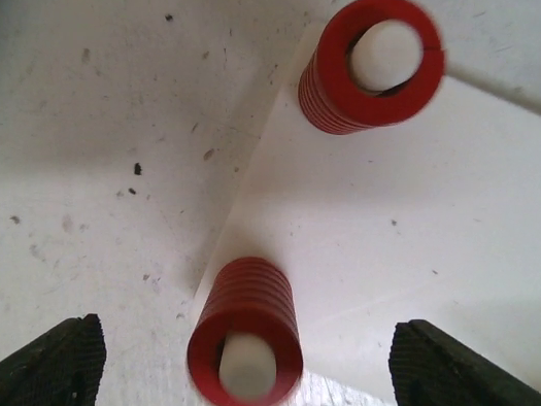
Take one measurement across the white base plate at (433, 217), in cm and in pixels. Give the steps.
Actual span ≈ 12.3 cm
Edges: (367, 391), (487, 95)
Span in pixels = sqrt((487 - 367)^2 + (391 - 95)^2) = 319 px
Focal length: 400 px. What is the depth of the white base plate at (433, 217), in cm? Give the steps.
Depth = focal length * actual span / span in pixels = 400 * 12.3 / 319 = 15.4 cm
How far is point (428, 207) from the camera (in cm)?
14.8
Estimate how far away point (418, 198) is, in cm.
14.8
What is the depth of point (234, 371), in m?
0.09
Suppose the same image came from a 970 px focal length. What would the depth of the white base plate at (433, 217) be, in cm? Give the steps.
Depth = focal length * actual span / span in pixels = 970 * 12.3 / 319 = 37.4 cm
